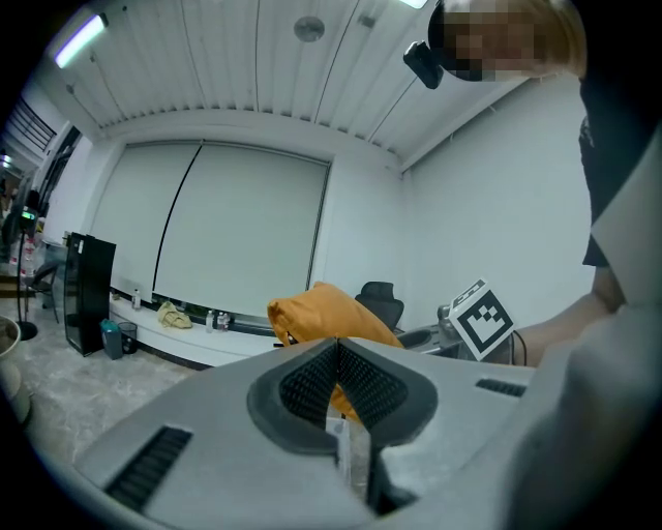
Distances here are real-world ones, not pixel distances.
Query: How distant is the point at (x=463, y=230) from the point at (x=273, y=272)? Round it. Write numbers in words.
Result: Six feet
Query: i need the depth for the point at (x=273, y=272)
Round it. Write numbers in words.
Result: Five feet
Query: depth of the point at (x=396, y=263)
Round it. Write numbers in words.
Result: Six feet
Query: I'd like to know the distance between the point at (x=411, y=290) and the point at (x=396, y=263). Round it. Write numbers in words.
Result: One foot
